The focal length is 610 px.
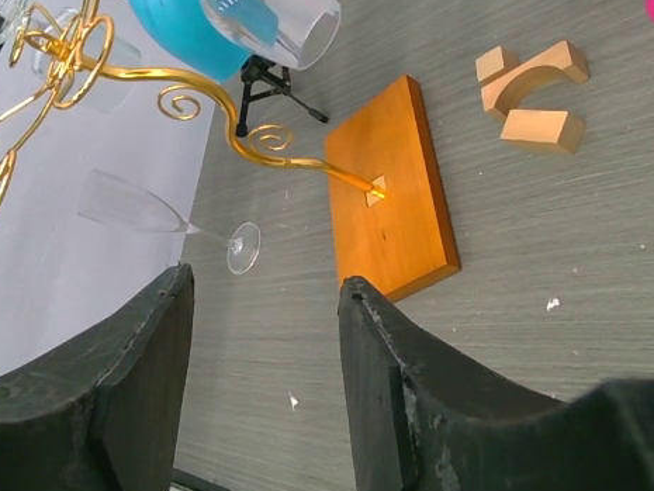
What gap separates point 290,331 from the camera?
0.64 metres

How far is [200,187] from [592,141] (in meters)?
0.60

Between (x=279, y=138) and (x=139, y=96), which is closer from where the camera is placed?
(x=279, y=138)

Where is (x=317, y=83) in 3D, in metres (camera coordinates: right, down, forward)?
(-0.014, -0.201, 0.748)

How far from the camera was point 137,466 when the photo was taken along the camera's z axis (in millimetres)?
87

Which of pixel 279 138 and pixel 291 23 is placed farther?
pixel 279 138

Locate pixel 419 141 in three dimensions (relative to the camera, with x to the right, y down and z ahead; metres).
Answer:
(0.082, -0.094, 0.552)

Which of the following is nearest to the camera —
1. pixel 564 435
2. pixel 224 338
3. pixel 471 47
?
pixel 564 435

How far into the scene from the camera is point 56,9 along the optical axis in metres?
0.88

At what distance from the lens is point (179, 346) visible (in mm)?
123

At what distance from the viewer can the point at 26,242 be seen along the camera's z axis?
81.9 centimetres

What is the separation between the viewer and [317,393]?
23.09 inches

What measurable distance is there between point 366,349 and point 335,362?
48.4 centimetres

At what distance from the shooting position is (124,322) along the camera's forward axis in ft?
0.35

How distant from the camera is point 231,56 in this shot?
19.39 inches

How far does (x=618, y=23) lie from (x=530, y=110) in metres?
0.09

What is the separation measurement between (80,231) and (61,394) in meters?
0.86
